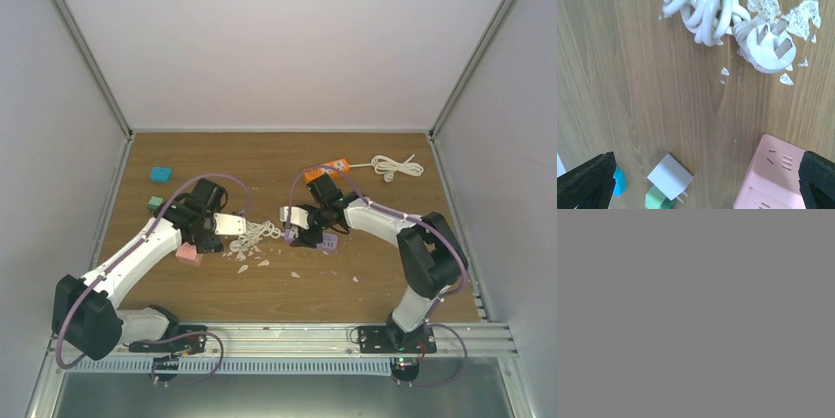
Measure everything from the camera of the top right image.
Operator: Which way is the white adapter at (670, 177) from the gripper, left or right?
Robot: left
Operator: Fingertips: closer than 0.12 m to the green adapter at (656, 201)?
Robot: no
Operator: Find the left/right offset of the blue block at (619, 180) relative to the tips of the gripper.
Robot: left: 16.8 cm
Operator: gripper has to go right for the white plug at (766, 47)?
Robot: yes
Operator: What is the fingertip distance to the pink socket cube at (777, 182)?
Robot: roughly 9.0 cm
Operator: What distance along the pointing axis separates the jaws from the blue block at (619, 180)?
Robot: roughly 20.1 cm
